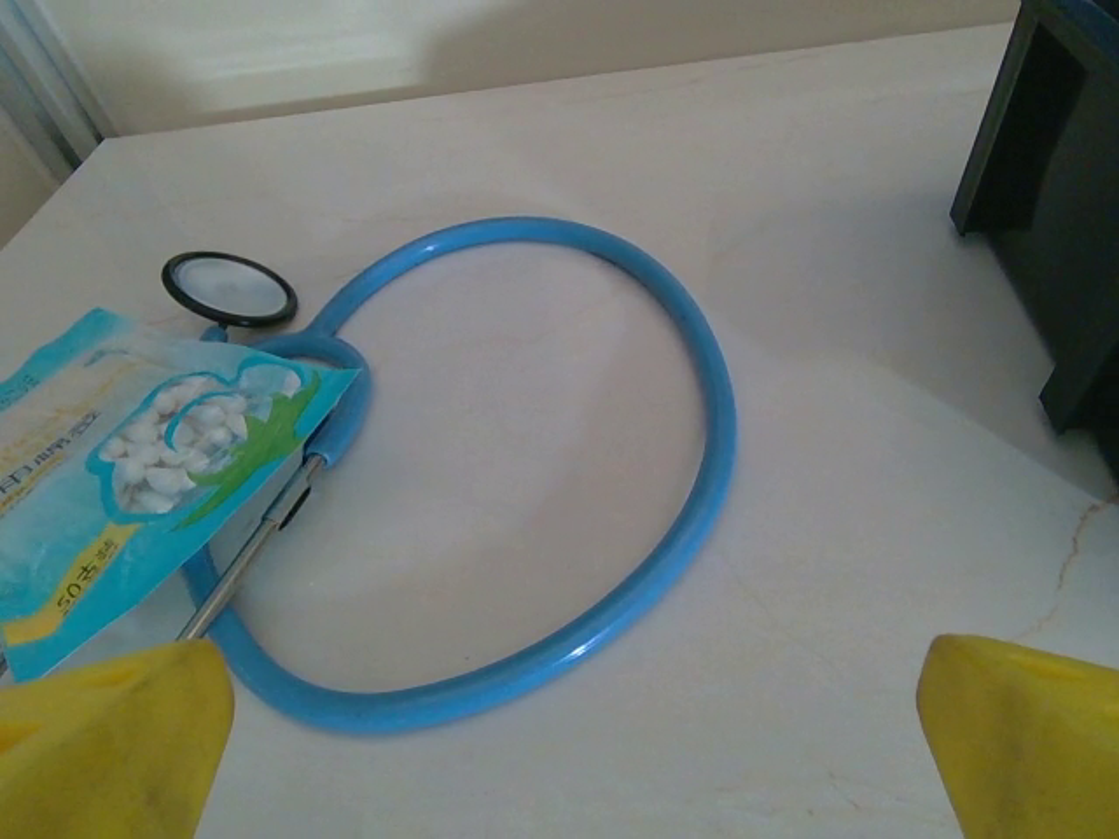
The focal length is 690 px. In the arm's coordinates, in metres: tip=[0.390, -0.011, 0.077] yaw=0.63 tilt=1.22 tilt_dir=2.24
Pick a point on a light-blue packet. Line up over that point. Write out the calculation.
Light-blue packet: pixel (142, 474)
Where the gripper would land: (604, 804)
Gap right in the image ≈ -0.109 m
Gap up in the image ≈ 0.067 m
Image right, in the arm's axes = (cos(yaw), sin(yaw)) = (cos(0.63), sin(0.63)) = (0.808, 0.589)
Image up, in the arm's axes = (-sin(yaw), cos(yaw)) = (-0.589, 0.808)
Move = gap right × image right + gap up × image up = -0.109 × (0.808, 0.589) + 0.067 × (-0.589, 0.808) = (-0.128, -0.010) m
Goal = tip + move = (0.390, -0.011) + (-0.128, -0.010) = (0.262, -0.021) m
Length of the move = √((-0.128)² + (-0.010)²) = 0.128 m
Already lined up (within 0.02 m)? 0.128 ≥ 0.02, so no
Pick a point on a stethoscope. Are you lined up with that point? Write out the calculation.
Stethoscope: pixel (719, 439)
Where the gripper would land: (604, 804)
Gap right in the image ≈ 0.036 m
Gap up in the image ≈ 0.087 m
Image right, in the arm's axes = (cos(yaw), sin(yaw)) = (cos(0.63), sin(0.63)) = (0.808, 0.589)
Image up, in the arm's axes = (-sin(yaw), cos(yaw)) = (-0.589, 0.808)
Move = gap right × image right + gap up × image up = 0.036 × (0.808, 0.589) + 0.087 × (-0.589, 0.808) = (-0.022, 0.091) m
Goal = tip + move = (0.390, -0.011) + (-0.022, 0.091) = (0.368, 0.080) m
Length of the move = √((-0.022)² + 0.091²) = 0.094 m
Lined up (within 0.02 m)? 0.094 ≥ 0.02, so no
